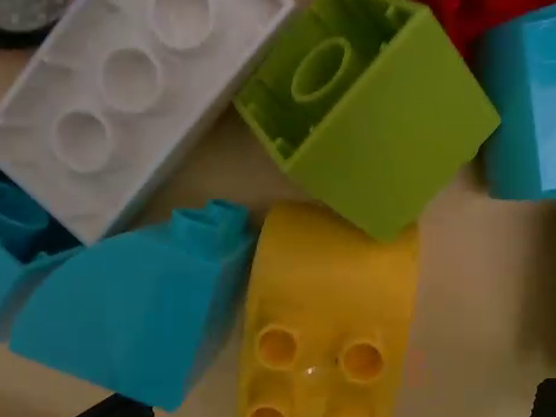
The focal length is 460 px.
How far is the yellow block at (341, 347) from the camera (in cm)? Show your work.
Physical span: about 3.1 cm
Edges: (243, 329), (402, 359)
Span in pixels = sqrt((402 - 243)^2 + (359 - 329)^2) = 162 px
Distance from the camera = focal length * physical span / span in pixels = 460 * 3.1 / 162 = 8.8 cm
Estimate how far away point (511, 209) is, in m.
0.102
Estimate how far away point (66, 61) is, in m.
0.088
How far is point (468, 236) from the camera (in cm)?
10.4
